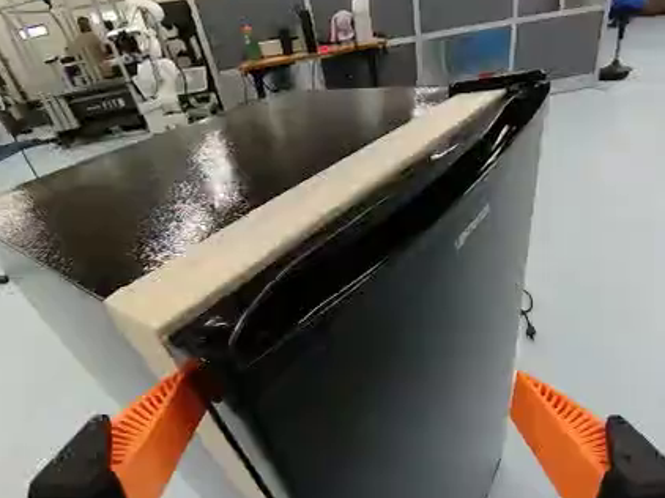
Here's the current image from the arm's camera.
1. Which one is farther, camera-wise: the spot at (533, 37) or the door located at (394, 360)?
The spot at (533, 37)
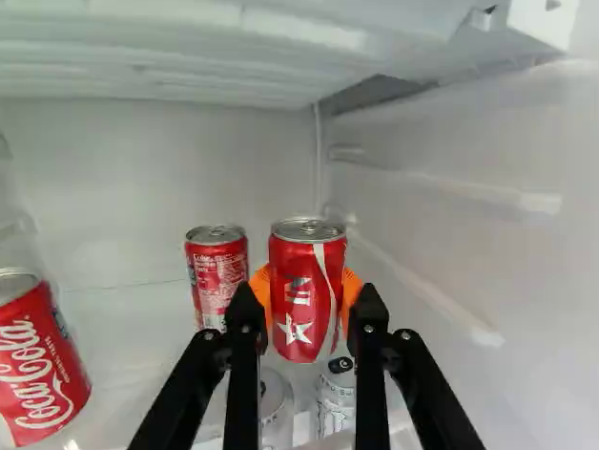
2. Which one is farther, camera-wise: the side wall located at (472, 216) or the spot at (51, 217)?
The spot at (51, 217)
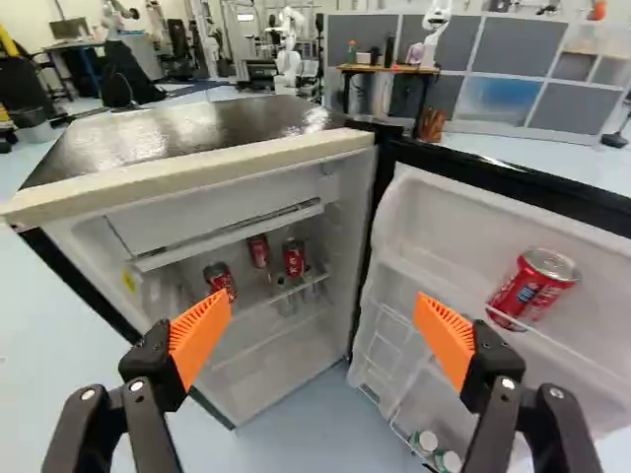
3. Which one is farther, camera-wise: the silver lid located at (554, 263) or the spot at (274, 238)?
The spot at (274, 238)
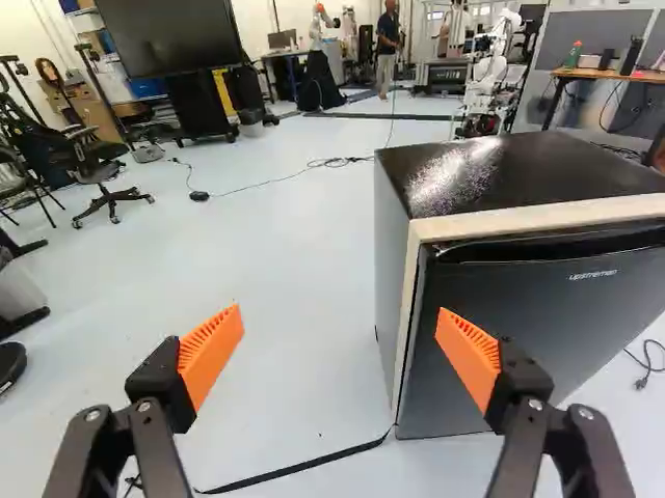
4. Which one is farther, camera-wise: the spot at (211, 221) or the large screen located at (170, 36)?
The large screen located at (170, 36)
